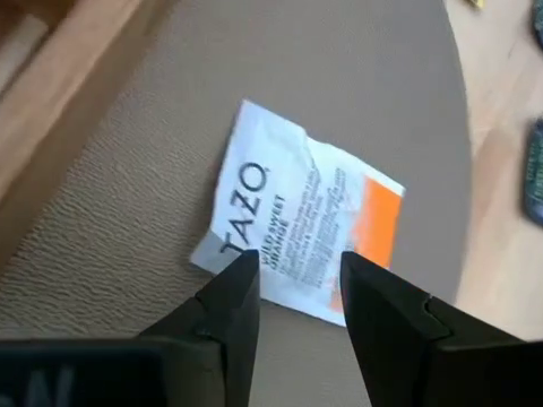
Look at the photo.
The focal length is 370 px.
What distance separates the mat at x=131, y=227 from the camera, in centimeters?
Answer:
It's roughly 11.2 cm from the lens.
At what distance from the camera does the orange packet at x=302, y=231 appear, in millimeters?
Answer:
About 133 mm.
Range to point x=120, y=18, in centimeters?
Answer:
10.8 cm.
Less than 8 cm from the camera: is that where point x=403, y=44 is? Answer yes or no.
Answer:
No.
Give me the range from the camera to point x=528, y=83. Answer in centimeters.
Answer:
Somewhere near 22.5 cm.
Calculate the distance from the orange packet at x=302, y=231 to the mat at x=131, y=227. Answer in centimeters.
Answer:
Looks like 5.8 cm.
